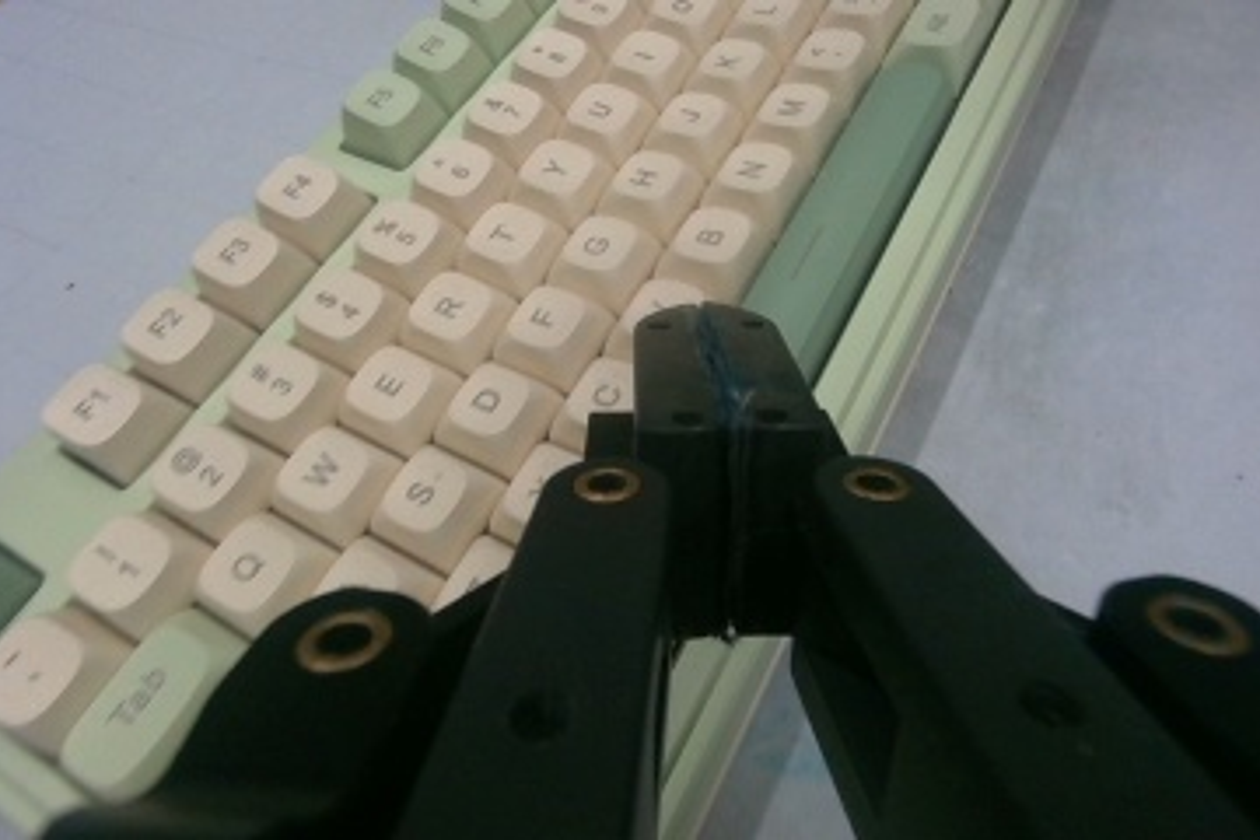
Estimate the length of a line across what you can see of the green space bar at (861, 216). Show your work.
Actual size ≈ 1.7 cm
Edges: (810, 190), (891, 232)
Size in the image = √((891 - 810)² + (232 - 190)²) = 91 px
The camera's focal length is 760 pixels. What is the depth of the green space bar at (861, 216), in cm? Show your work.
Distance from the camera = focal length · actual size / size in the image = 760 · 1.7 / 91 = 14.2 cm
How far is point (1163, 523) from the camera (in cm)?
13.1
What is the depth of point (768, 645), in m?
0.12
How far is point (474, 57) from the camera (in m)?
0.17
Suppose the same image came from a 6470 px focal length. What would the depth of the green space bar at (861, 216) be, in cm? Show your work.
Distance from the camera = focal length · actual size / size in the image = 6470 · 1.7 / 91 = 120.9 cm
